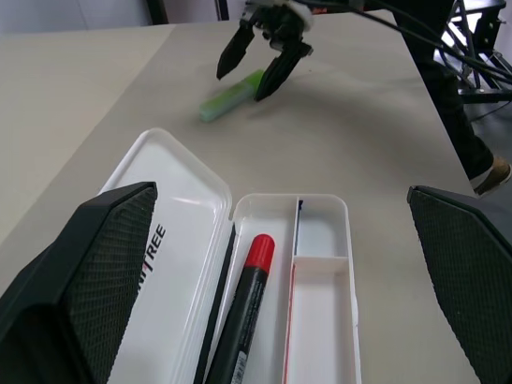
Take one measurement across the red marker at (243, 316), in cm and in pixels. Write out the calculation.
Physical size ≈ 1.8 cm
Edges: (228, 313), (256, 320)
Apparent size = √((256 - 228)² + (320 - 313)²) = 29 px
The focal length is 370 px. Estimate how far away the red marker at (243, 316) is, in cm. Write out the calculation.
Depth = focal length × physical size / apparent size = 370 × 1.8 / 29 = 23.0 cm
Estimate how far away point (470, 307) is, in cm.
7.3
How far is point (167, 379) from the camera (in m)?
0.197
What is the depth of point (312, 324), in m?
0.226
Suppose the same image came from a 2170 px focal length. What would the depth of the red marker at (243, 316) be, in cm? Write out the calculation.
Depth = focal length × physical size / apparent size = 2170 × 1.8 / 29 = 134.7 cm
